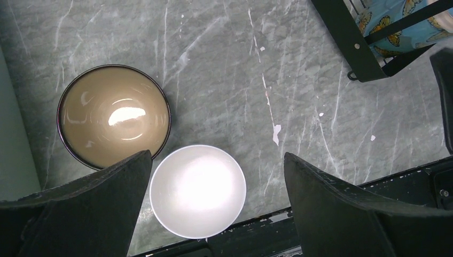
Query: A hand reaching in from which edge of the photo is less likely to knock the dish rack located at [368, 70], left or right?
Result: left
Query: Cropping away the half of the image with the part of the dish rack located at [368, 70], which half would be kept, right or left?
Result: left
